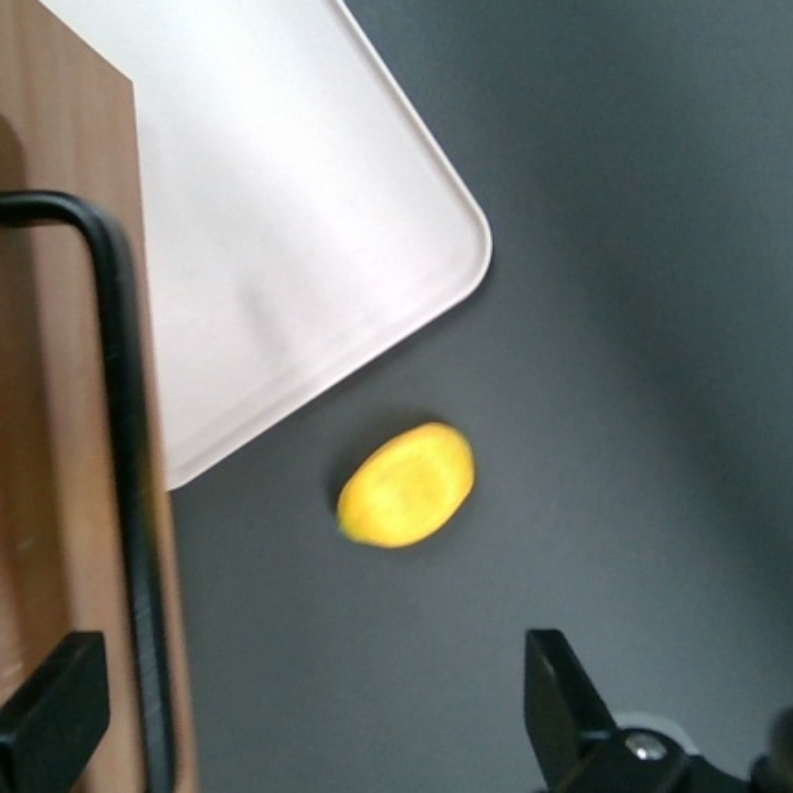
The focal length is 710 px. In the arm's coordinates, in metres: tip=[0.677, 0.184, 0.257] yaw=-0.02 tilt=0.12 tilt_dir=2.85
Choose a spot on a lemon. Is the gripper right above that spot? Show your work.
Lemon: pixel (415, 480)
Spot straight below the gripper: (391, 452)
Error right in the image ≈ 0.013 m
Error up in the image ≈ -0.015 m
Image right, in the arm's axes = (cos(yaw), sin(yaw)) = (cos(-0.02), sin(-0.02)) = (1.000, -0.020)
Image up, in the arm's axes = (-sin(yaw), cos(yaw)) = (0.020, 1.000)
Move = error right * image right + error up * image up = 0.013 * (1.000, -0.020) + (-0.015) * (0.020, 1.000) = (0.013, -0.015) m
New position = tip + move = (0.677, 0.184) + (0.013, -0.015) = (0.690, 0.169) m
Length of the move = sqrt(0.013^2 + (-0.015)^2) = 0.01985 m
Lined up (within 0.02 m)? 0.01985 < 0.02, so yes
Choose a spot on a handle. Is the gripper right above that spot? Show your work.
Handle: pixel (23, 209)
Spot straight below the gripper: (391, 452)
Error right in the image ≈ -0.078 m
Error up in the image ≈ 0.101 m
Image right, in the arm's axes = (cos(yaw), sin(yaw)) = (cos(-0.02), sin(-0.02)) = (1.000, -0.020)
Image up, in the arm's axes = (-sin(yaw), cos(yaw)) = (0.020, 1.000)
Move = error right * image right + error up * image up = -0.078 * (1.000, -0.020) + 0.101 * (0.020, 1.000) = (-0.076, 0.103) m
New position = tip + move = (0.677, 0.184) + (-0.076, 0.103) = (0.601, 0.287) m
Length of the move = sqrt((-0.076)^2 + 0.103^2) = 0.128 m
Lined up (within 0.02 m)? 0.128 >= 0.02, so no
